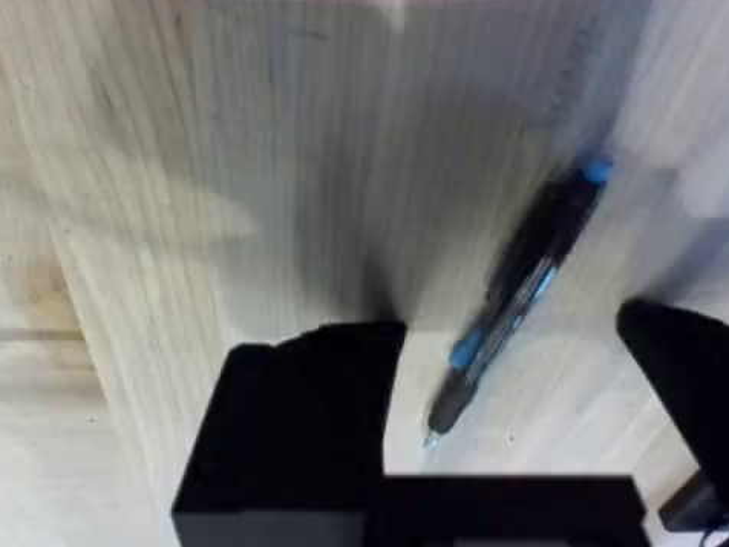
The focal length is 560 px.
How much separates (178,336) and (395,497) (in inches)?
4.58

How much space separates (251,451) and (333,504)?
26 mm

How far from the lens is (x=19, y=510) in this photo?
27.8 cm

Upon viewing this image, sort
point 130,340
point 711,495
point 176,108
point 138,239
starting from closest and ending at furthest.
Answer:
point 176,108, point 138,239, point 130,340, point 711,495

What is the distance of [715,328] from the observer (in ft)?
0.569

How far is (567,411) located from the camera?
0.250 m

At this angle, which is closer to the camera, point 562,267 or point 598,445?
point 562,267

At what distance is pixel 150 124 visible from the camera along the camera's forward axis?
5.69 inches

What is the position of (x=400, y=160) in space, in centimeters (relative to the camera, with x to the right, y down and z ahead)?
(1.0, -3.2, 15.6)

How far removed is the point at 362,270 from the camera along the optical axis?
0.603 feet

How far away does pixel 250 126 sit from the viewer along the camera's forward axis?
0.481 feet

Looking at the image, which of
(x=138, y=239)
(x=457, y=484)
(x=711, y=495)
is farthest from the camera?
(x=711, y=495)

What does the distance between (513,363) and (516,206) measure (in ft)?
0.262

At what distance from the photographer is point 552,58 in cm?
13.9

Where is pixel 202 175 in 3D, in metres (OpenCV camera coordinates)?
(-0.045, -0.027, 0.156)

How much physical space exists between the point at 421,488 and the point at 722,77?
0.130 metres

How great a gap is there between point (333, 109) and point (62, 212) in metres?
0.084

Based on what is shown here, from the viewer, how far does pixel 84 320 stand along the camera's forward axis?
0.192m

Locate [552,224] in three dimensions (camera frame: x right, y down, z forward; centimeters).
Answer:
(5.7, -1.5, 16.9)

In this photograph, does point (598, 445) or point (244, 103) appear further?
point (598, 445)

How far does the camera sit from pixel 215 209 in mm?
163

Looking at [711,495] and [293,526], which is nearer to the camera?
[293,526]

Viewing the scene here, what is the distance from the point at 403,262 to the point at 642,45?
0.294 ft
